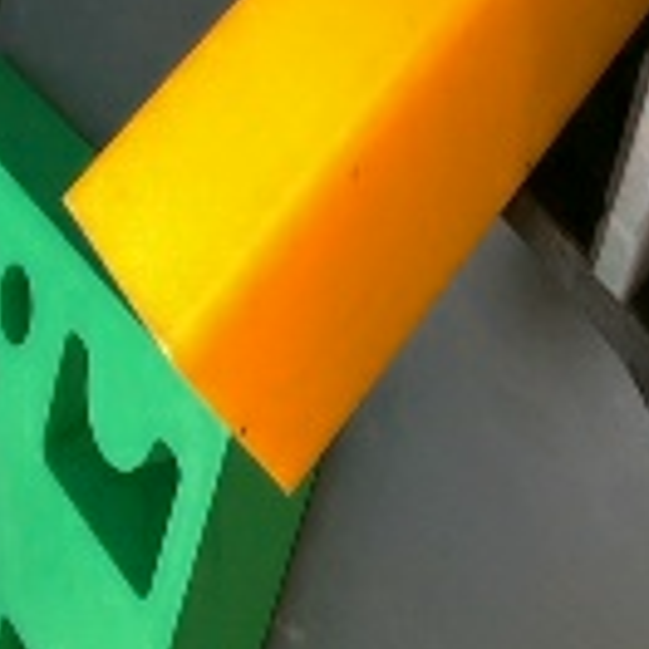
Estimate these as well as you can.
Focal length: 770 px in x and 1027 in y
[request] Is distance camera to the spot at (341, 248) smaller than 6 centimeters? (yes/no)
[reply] No
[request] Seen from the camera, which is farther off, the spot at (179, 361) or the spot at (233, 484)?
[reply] The spot at (233, 484)
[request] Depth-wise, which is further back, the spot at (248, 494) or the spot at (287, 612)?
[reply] The spot at (287, 612)
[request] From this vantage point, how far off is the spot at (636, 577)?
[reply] 19.8 centimeters
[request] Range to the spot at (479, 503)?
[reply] 22.7 centimeters
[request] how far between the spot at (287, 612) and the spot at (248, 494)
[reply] 5.6 centimeters
